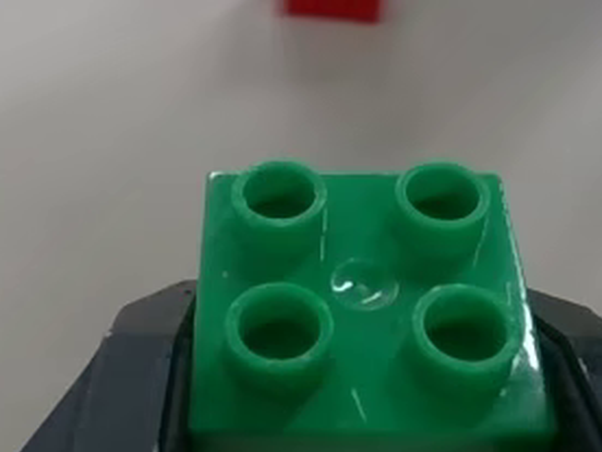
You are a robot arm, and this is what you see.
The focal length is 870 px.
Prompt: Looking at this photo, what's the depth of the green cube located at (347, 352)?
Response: 7.7 centimetres

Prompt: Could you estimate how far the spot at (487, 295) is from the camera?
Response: 7.5 centimetres

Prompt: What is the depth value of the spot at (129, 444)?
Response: 6.5 centimetres

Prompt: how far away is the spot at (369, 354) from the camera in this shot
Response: 7.7 centimetres

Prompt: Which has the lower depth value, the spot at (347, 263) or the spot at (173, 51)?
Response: the spot at (347, 263)

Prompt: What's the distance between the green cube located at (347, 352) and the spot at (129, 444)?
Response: 2.2 centimetres

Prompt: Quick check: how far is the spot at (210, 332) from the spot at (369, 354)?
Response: 1.4 centimetres

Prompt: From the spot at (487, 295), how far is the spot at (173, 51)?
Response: 19.4 centimetres

